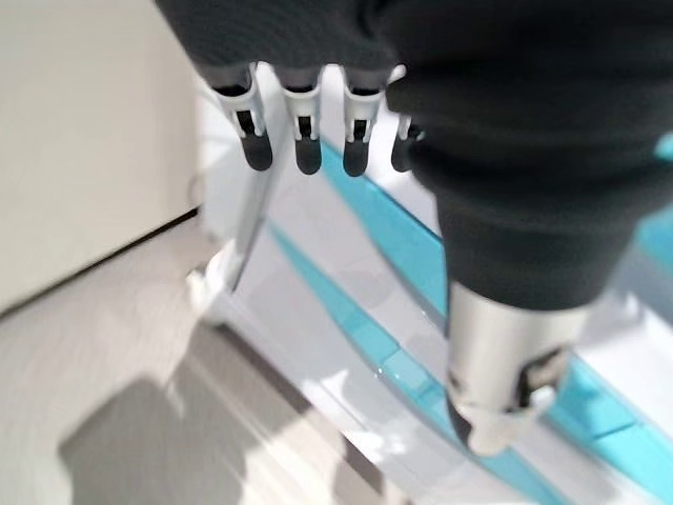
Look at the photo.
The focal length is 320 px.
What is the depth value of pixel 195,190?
About 21.2 inches.
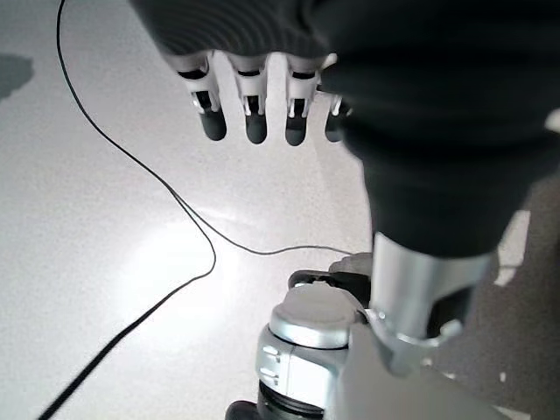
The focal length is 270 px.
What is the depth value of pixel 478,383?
About 20.0 inches.
